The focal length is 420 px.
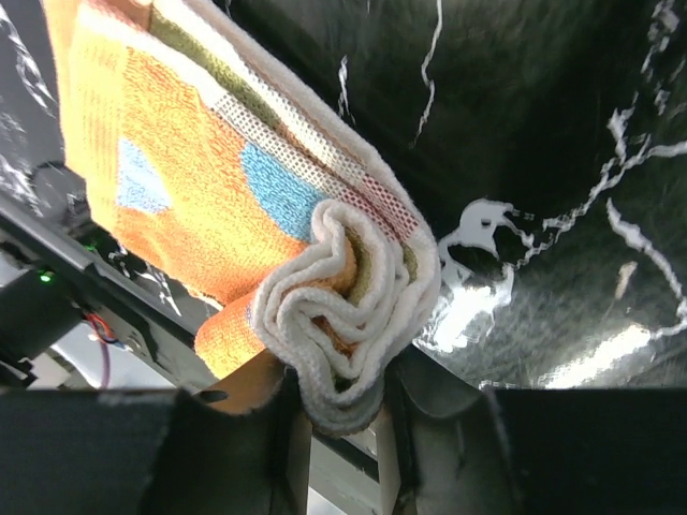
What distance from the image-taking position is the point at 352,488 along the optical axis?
32.2 cm

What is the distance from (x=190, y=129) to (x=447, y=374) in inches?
3.63

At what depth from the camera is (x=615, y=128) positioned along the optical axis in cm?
8.0

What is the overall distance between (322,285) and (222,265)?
2.68 inches

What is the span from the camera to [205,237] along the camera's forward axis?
0.484 feet

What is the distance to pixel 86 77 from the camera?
121mm

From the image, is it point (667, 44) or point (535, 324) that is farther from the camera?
point (535, 324)

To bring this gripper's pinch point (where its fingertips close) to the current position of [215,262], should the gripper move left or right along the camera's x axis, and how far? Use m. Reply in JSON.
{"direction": "left", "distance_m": 0.047}

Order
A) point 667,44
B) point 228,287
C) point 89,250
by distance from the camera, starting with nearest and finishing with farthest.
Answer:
1. point 667,44
2. point 228,287
3. point 89,250

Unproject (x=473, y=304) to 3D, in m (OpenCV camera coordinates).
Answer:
(0.039, 0.013, 0.130)

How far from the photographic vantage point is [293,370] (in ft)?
0.313

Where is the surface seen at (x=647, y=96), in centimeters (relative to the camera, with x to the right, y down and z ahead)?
(5.3, -3.0, 7.4)

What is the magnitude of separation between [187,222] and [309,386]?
0.082 meters

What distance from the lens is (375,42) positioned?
0.309 feet

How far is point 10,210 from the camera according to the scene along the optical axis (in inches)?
13.65

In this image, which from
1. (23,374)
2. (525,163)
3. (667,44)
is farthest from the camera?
(23,374)

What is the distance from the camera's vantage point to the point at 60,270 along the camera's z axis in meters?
0.349

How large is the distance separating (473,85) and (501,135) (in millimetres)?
13

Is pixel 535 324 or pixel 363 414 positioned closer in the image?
pixel 363 414

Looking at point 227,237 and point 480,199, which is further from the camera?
point 227,237

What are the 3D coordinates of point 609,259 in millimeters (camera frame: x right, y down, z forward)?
(61, -1, 97)

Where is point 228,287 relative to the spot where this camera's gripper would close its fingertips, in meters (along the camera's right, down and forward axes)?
(-0.045, -0.010, 0.015)

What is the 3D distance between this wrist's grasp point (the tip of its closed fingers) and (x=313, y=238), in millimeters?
43

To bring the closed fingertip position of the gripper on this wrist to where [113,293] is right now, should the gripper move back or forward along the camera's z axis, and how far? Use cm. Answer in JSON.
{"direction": "forward", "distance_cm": 18.6}

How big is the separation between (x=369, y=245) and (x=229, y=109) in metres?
0.049

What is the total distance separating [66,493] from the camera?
0.096ft
